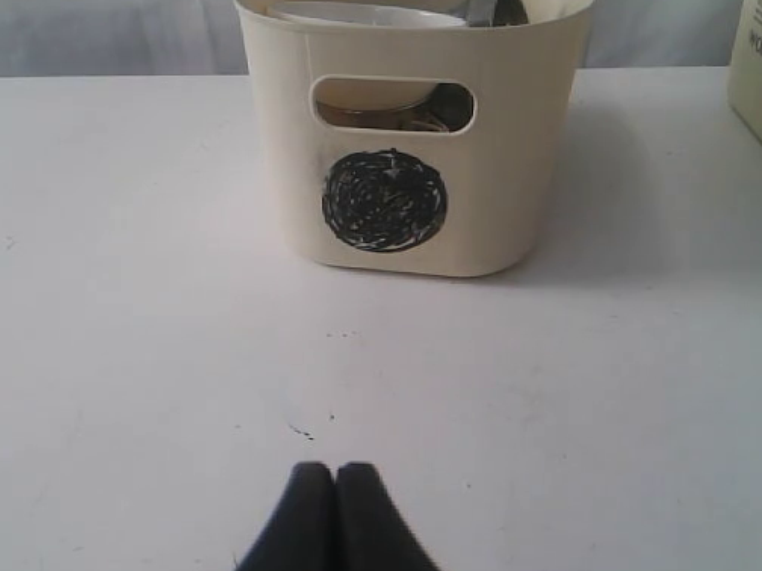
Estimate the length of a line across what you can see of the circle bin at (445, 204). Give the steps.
Actual size ≈ 15.2 cm
Edge pixels: (260, 132), (560, 132)
Size in the image = 560 - 260 = 300 px
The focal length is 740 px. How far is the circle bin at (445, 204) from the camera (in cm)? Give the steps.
Depth = focal length × actual size / size in the image = 740 × 15.2 / 300 = 37.5 cm
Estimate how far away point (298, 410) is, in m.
0.345
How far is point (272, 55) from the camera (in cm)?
35.3
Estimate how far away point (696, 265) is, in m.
0.422
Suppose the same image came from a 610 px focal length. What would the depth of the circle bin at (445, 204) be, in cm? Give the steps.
Depth = focal length × actual size / size in the image = 610 × 15.2 / 300 = 30.9 cm
